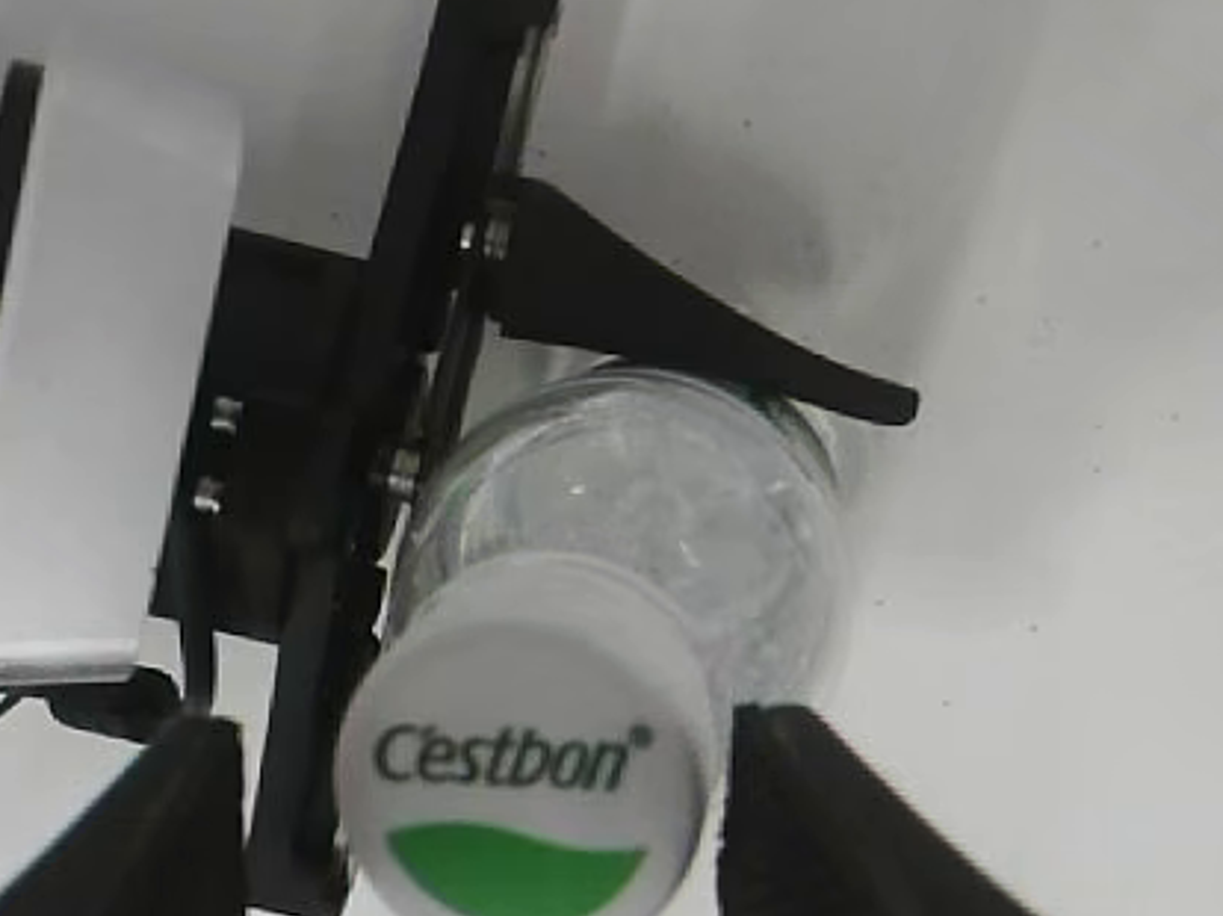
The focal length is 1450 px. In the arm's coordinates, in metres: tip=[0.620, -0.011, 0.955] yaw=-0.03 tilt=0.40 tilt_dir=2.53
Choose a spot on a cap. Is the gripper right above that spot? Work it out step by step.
Cap: pixel (524, 805)
Where the gripper would land: (487, 816)
Error right in the image ≈ 0.004 m
Error up in the image ≈ 0.003 m
Image right, in the arm's axes = (cos(yaw), sin(yaw)) = (cos(-0.03), sin(-0.03)) = (1.000, -0.030)
Image up, in the arm's axes = (-sin(yaw), cos(yaw)) = (0.030, 1.000)
Move = error right × image right + error up × image up = 0.004 × (1.000, -0.030) + 0.003 × (0.030, 1.000) = (0.004, 0.003) m
Goal = tip + move = (0.620, -0.011) + (0.004, 0.003) = (0.624, -0.008) m
Distance to move = √(0.004² + 0.003²) = 0.005 m
Lined up (within 0.02 m)? 0.005 < 0.02, so yes
